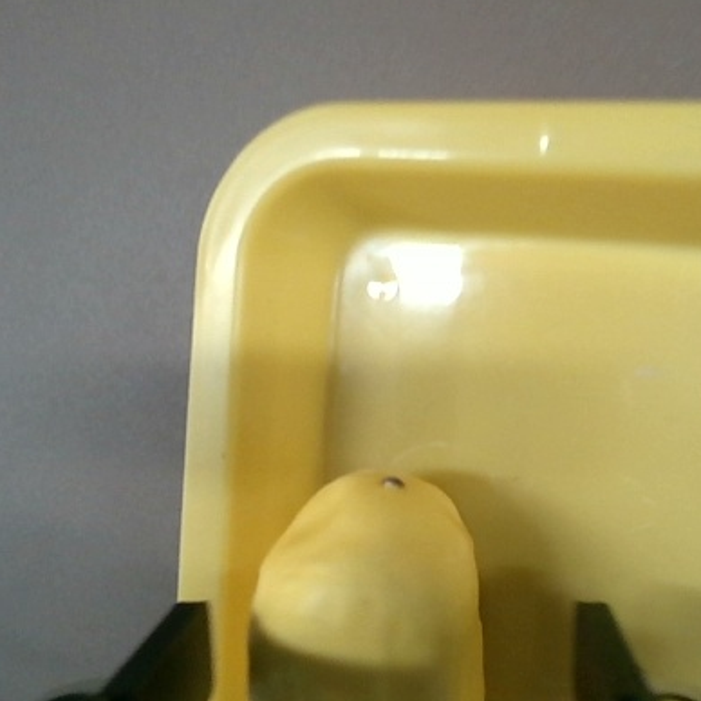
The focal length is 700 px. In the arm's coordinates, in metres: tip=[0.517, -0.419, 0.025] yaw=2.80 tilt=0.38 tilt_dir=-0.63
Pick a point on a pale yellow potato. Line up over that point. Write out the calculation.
Pale yellow potato: pixel (369, 654)
Spot straight below the gripper: (393, 655)
Gap right in the picture ≈ 0.000 m
Gap up in the picture ≈ 0.004 m
Picture right, in the arm's axes = (cos(yaw), sin(yaw)) = (cos(2.80), sin(2.80)) = (-0.942, 0.335)
Picture up, in the arm's axes = (-sin(yaw), cos(yaw)) = (-0.335, -0.942)
Move = gap right * picture right + gap up * picture up = 0.000 * (-0.942, 0.335) + 0.004 * (-0.335, -0.942) = (-0.001, -0.004) m
Target = tip + move = (0.517, -0.419) + (-0.001, -0.004) = (0.516, -0.423) m
Length of the move = sqrt((-0.001)^2 + (-0.004)^2) = 0.004 m
Lined up before the move (within 0.02 m)? 0.004 < 0.02, so yes
